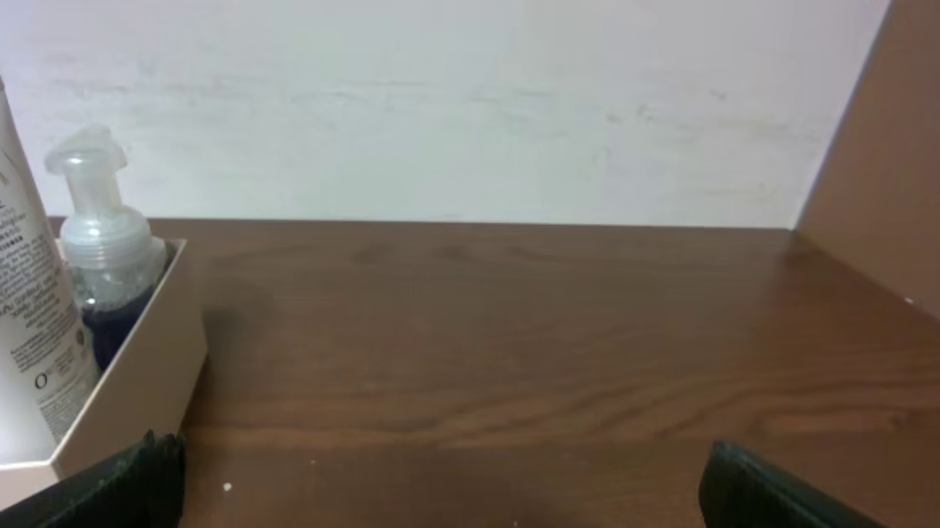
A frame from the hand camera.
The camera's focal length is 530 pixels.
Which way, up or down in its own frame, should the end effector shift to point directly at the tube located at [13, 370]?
Down
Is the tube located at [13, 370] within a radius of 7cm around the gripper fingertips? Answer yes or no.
No
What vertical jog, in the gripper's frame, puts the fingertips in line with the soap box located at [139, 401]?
Down: 8.9cm
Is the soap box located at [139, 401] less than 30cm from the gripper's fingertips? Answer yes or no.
Yes
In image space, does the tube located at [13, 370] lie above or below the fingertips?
Above
